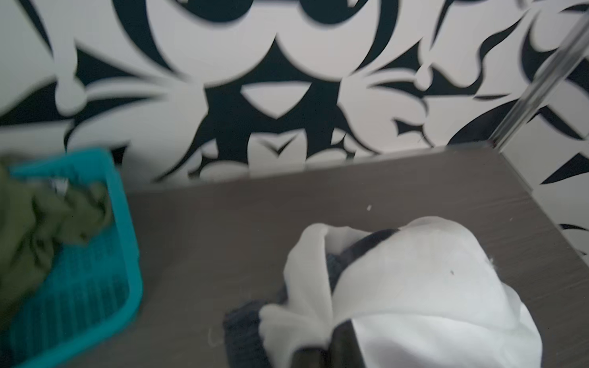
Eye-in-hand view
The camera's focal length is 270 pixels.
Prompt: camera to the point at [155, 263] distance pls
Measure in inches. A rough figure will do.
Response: Approximately 18 in

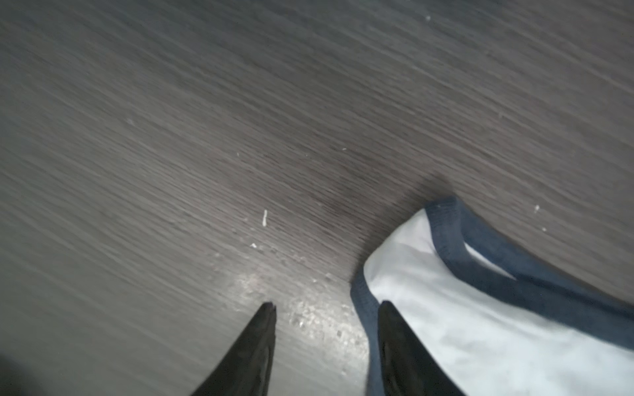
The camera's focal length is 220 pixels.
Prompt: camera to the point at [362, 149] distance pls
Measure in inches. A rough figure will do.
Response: Approximately 5 in

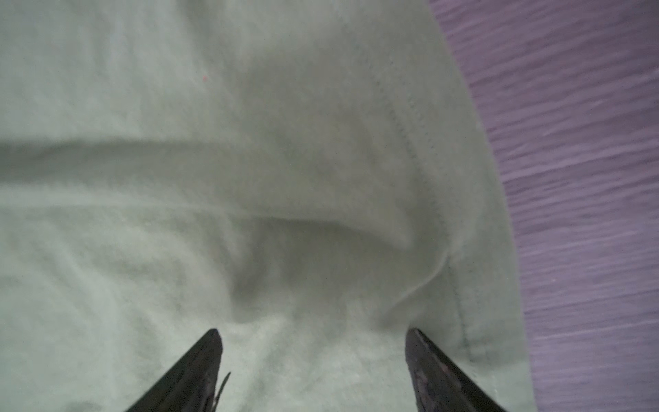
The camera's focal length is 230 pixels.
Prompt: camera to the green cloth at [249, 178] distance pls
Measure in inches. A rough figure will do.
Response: Approximately 3 in

